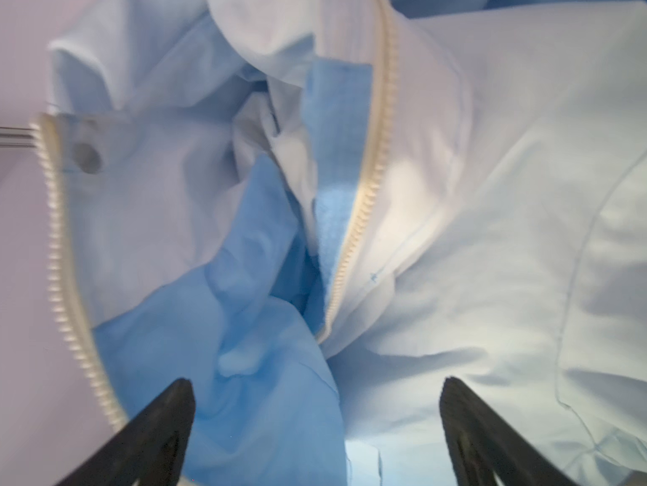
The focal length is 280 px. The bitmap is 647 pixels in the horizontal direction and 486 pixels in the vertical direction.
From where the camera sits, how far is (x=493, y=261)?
0.551 ft

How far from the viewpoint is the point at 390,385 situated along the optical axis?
9.05 inches

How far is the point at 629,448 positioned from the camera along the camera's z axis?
16.7 centimetres

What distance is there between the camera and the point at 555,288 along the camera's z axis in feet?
0.500

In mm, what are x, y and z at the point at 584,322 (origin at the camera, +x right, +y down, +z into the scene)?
(130, 37, 146)

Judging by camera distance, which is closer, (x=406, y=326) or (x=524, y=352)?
(x=524, y=352)

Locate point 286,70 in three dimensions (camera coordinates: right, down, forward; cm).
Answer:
(-1.9, -8.5, 14.6)

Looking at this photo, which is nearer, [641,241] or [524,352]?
[641,241]

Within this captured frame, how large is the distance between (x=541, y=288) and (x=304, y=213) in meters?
0.138

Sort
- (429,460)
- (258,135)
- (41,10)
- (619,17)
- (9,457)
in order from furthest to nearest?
(9,457)
(41,10)
(429,460)
(258,135)
(619,17)

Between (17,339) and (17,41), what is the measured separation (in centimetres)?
52.7

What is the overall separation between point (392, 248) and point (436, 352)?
106 mm

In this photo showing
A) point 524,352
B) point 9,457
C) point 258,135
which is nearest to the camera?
point 524,352

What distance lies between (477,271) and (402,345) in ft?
0.263

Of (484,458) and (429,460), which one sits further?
(429,460)

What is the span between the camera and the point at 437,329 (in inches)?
7.94

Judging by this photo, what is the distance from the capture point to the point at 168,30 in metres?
0.165

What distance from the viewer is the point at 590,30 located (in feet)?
0.418

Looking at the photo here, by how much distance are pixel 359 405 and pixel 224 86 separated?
0.848 ft

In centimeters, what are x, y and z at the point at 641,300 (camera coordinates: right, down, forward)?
(14.8, 2.5, 13.6)

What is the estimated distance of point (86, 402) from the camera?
2.108ft

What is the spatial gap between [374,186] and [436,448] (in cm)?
23.1

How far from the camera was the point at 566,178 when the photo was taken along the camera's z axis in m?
0.147
